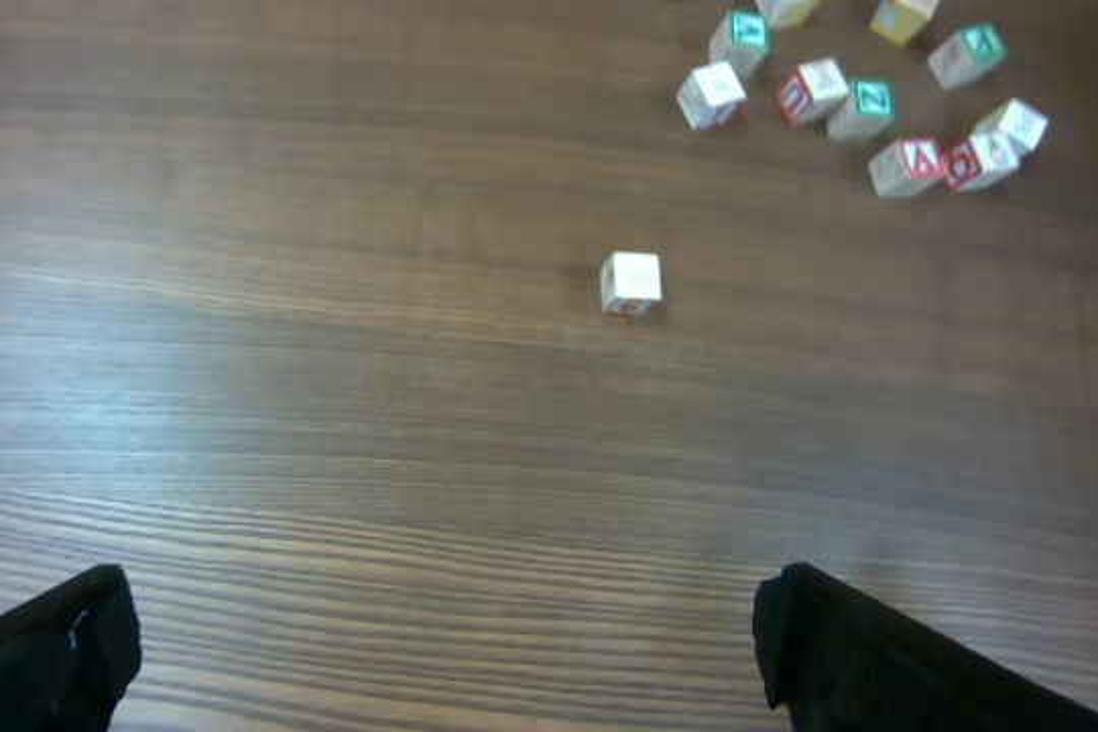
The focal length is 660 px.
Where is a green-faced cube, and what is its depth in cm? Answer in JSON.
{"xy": [865, 114], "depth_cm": 46.3}
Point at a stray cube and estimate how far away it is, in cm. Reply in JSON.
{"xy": [629, 273], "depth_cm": 41.1}
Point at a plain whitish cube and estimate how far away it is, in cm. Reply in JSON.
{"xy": [1013, 120], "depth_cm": 47.2}
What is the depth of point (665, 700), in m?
0.378
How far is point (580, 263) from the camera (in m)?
0.443
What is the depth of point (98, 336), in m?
0.400
